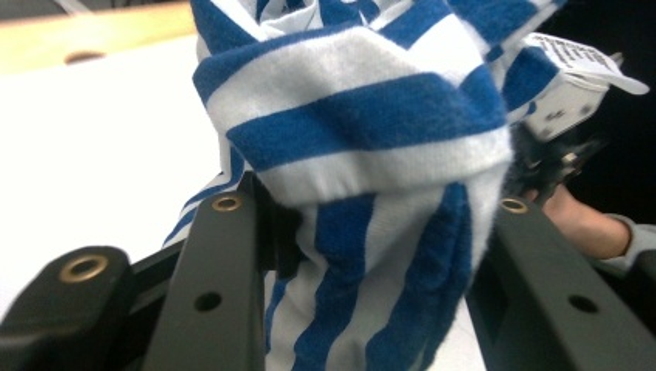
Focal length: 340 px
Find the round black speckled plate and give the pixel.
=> No round black speckled plate in view, so I can't say.
What's the camera's distance to the point at [110, 217]? Tell me briefly.
=> The depth at the point at [110, 217] is 23 centimeters.
Distance of the point at [483, 325] from the lens? Use a full sentence.
=> The camera is separated from the point at [483, 325] by 7 centimeters.
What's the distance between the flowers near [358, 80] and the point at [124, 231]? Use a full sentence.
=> I'd need a view that shows the flowers, and this one doesn't.
Where in the image do you see the striped cloth, and how far from the camera (in centimetres)?
=> [372, 155], 7 centimeters
